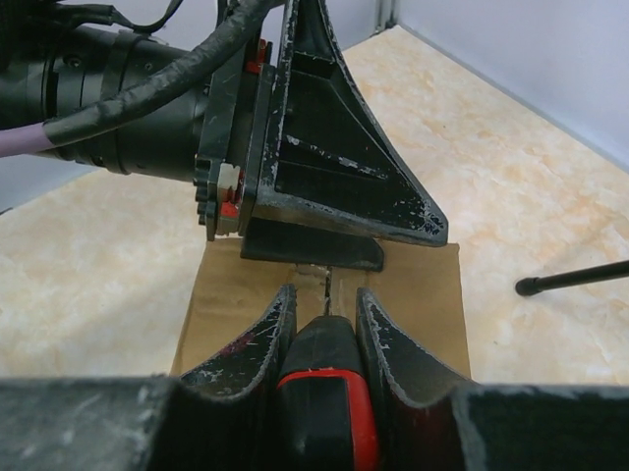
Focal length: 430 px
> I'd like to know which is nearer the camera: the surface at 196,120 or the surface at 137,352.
The surface at 196,120.
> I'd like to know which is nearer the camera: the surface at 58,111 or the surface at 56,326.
The surface at 58,111.
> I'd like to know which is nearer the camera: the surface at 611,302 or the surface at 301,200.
The surface at 301,200.
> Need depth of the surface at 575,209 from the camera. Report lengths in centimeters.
47.8 centimeters.
